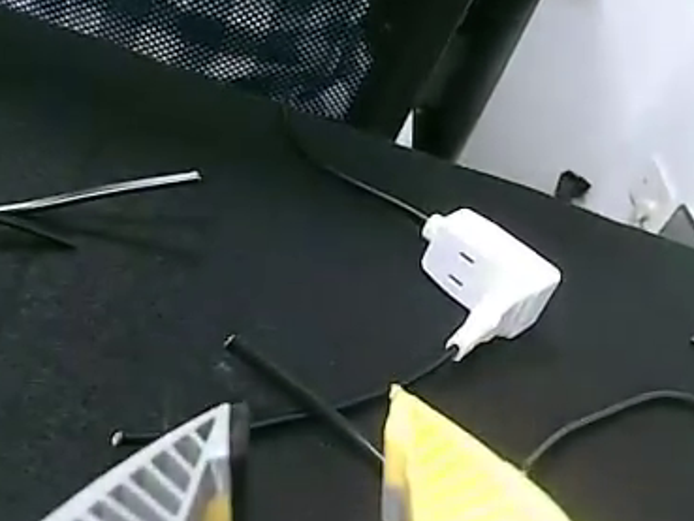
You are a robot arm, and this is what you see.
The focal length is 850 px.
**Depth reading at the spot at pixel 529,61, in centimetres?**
~164.1 centimeters

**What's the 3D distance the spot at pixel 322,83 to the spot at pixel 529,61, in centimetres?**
~121.4 centimeters

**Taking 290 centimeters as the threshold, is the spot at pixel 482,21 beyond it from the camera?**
No

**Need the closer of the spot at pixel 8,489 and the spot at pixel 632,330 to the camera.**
The spot at pixel 8,489

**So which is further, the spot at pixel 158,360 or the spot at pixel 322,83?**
The spot at pixel 322,83

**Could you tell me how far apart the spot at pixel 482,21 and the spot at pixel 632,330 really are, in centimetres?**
~128.0 centimeters

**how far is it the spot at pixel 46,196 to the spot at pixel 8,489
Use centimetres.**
~12.2 centimeters

